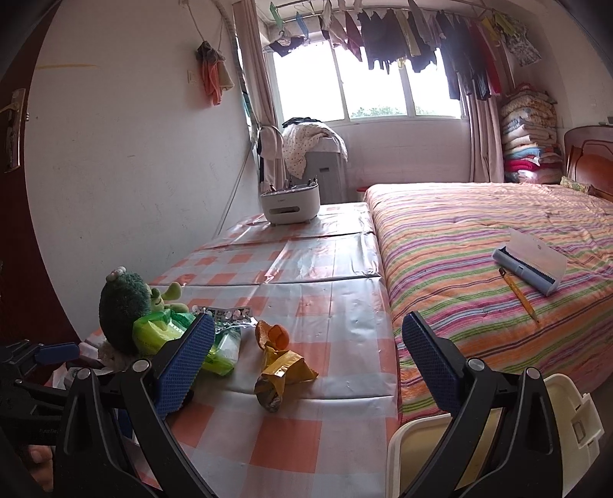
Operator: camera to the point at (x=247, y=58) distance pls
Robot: Looking through the camera, the point at (x=247, y=58) is about 1.31 m away.
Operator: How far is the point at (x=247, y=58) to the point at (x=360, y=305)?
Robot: A string stretched from the point at (x=247, y=58) to the point at (x=360, y=305) would measure 1.91 m.
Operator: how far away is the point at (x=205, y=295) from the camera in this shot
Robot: The distance between the lens and the point at (x=205, y=295) is 0.44 m.
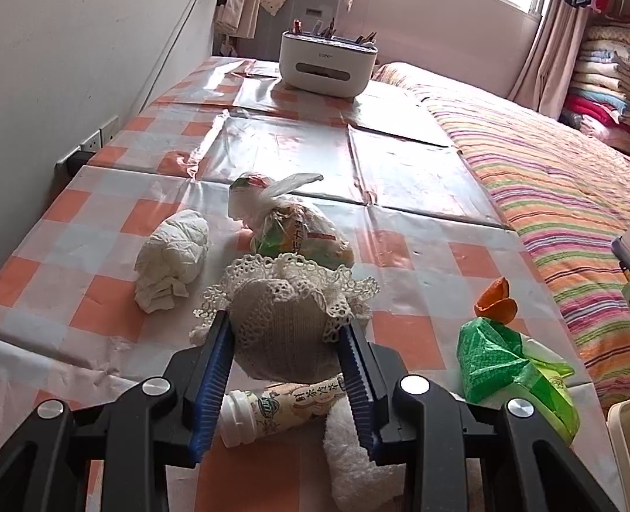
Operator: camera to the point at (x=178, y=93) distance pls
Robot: Looking through the camera, the point at (x=178, y=93) is about 0.59 m away.
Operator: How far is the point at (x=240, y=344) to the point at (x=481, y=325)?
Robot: A string stretched from the point at (x=240, y=344) to the point at (x=481, y=325) would measure 0.20 m.
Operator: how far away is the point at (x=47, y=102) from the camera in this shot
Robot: The distance between the lens and the point at (x=47, y=102) is 0.45 m.
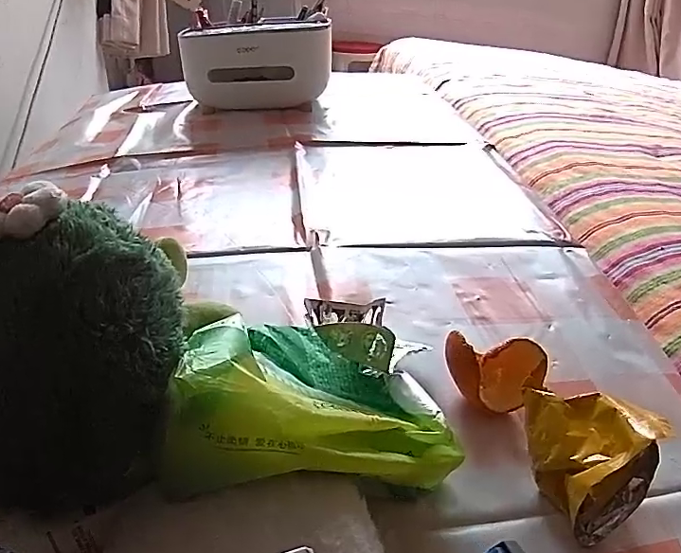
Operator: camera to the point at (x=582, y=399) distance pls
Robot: Looking through the camera, the point at (x=582, y=399) is about 0.24 m away.
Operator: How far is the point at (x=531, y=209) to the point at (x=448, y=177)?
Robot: A string stretched from the point at (x=531, y=209) to the point at (x=448, y=177) would measure 0.09 m.
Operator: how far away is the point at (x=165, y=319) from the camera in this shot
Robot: The distance between the lens and the point at (x=165, y=319) is 0.18 m.
